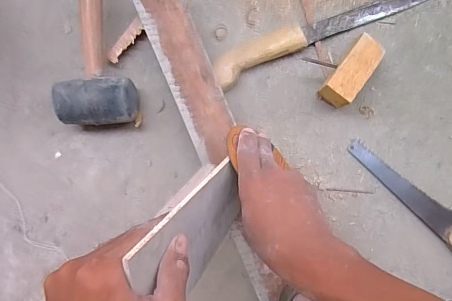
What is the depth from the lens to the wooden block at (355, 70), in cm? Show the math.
Edge pixels: (376, 41), (328, 103)
True size across the view ≈ 10.4 cm
Size in pixels = √((376 - 328)² + (103 - 41)²) = 78 px
Focal length ≈ 370 px
Distance = focal length × true size / size in pixels = 370 × 10.4 / 78 = 49.3 cm
